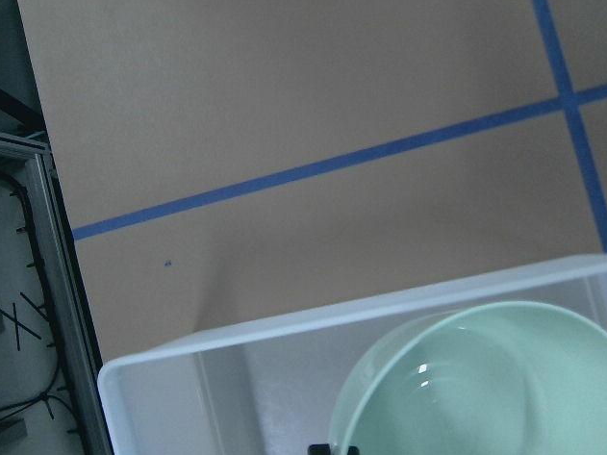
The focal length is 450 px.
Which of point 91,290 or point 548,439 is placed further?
point 91,290

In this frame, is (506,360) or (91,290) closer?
(506,360)

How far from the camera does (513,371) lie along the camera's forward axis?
0.213 metres

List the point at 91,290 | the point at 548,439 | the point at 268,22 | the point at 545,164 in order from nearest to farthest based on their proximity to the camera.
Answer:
the point at 548,439 → the point at 545,164 → the point at 268,22 → the point at 91,290

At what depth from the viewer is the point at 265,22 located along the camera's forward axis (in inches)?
13.51

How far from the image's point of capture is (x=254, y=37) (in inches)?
13.58

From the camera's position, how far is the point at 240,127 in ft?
1.139

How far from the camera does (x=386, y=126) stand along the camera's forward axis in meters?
0.328

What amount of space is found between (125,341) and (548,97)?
14.49 inches

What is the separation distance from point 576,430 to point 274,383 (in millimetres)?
206

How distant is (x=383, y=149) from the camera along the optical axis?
0.328m

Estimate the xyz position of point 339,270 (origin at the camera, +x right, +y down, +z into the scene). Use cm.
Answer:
(2.7, 3.2, 33.4)

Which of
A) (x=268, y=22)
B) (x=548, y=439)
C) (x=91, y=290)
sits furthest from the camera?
(x=91, y=290)

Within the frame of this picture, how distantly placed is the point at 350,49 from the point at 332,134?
6.3 centimetres

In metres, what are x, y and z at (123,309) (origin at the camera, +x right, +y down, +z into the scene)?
(-0.147, 0.067, 0.365)

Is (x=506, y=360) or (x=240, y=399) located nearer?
(x=506, y=360)

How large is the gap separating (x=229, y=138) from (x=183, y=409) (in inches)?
8.57

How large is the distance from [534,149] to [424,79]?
91mm

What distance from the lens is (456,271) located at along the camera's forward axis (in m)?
0.320

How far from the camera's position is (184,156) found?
355 millimetres

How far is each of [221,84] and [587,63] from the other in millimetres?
261

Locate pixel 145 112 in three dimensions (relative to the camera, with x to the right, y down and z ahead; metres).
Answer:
(-0.127, -0.093, 0.361)

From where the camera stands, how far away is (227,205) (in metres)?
0.349
